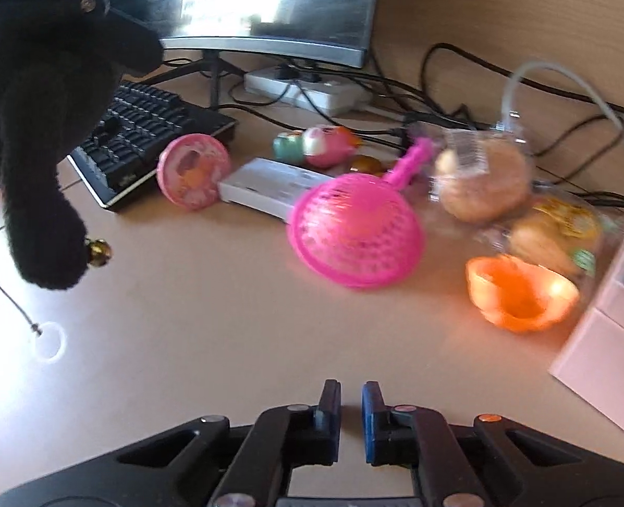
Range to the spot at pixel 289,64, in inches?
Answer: Its depth is about 18.6 in.
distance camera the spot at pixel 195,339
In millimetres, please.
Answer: 197 mm or so.
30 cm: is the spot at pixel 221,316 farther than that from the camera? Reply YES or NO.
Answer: NO
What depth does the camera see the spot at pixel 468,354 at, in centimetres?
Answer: The camera is 18.2 cm from the spot at pixel 468,354.
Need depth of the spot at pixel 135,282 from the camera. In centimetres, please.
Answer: About 23.4 cm.
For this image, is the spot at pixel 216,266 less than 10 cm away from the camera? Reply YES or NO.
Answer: NO
